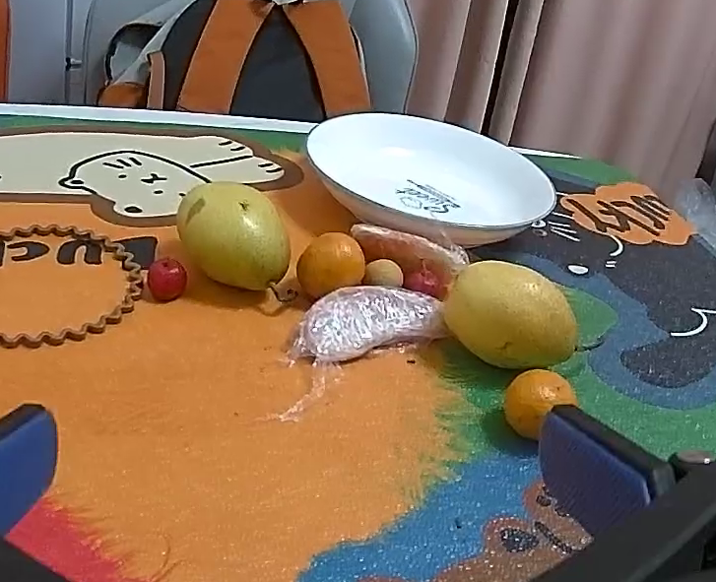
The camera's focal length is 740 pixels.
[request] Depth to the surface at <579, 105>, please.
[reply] 1923 millimeters
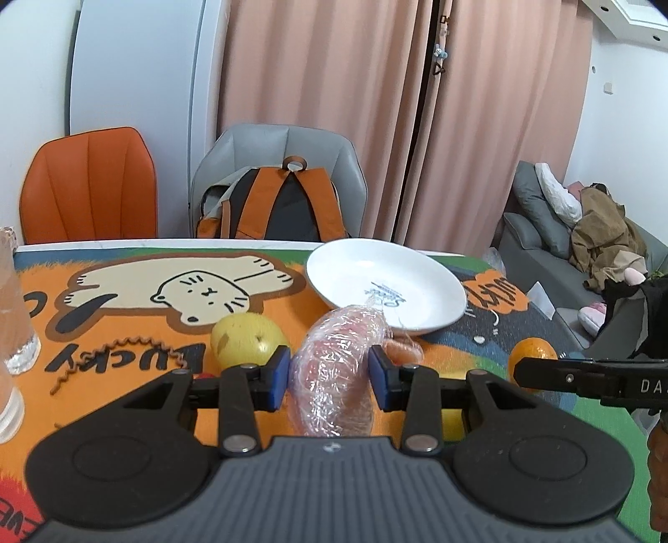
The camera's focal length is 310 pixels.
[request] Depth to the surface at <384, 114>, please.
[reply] 1373 millimeters
